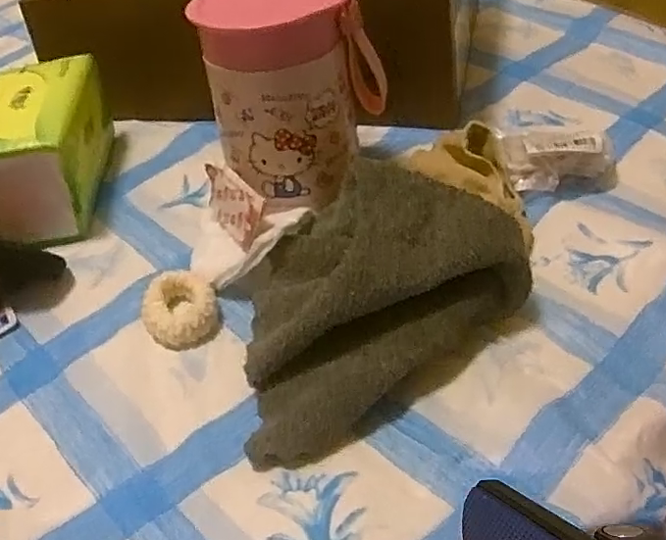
farther target (the point at [473, 99], the point at [198, 529]): The point at [473, 99].
the point at [104, 439] depth from viewpoint: 34.2cm.
shallower of the point at [413, 52] and the point at [25, 448]: The point at [25, 448].
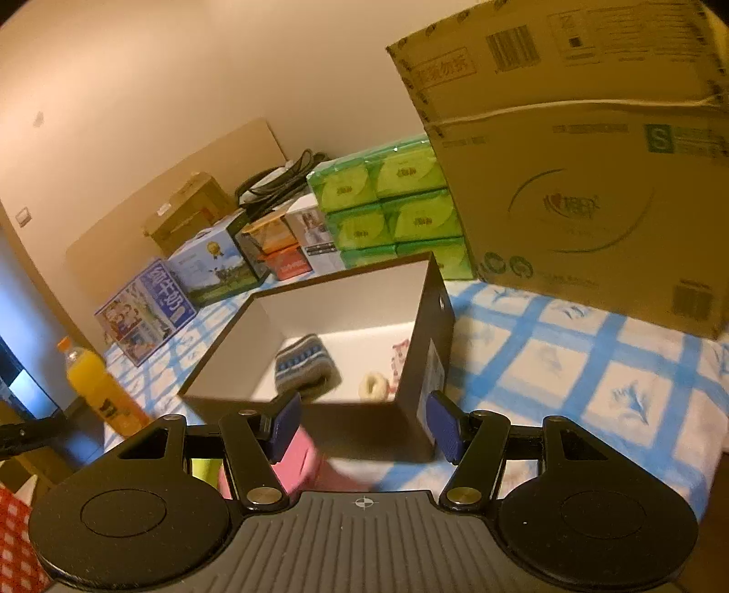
farther target (the point at [567, 90], the point at [195, 358]): The point at [195, 358].
the point at [619, 409] depth from viewpoint: 27.2cm.
shallower of the point at [101, 376] and the point at [338, 411]: The point at [338, 411].
